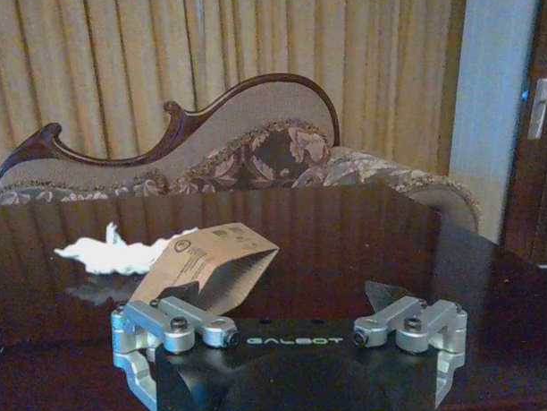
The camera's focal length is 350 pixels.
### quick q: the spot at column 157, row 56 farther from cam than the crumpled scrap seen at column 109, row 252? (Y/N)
Y.

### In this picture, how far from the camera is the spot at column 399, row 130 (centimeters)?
235.5

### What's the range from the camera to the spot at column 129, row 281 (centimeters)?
29.5

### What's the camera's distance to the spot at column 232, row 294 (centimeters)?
26.2

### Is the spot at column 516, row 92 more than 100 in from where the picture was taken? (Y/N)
N.

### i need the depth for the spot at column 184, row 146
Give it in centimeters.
168.1

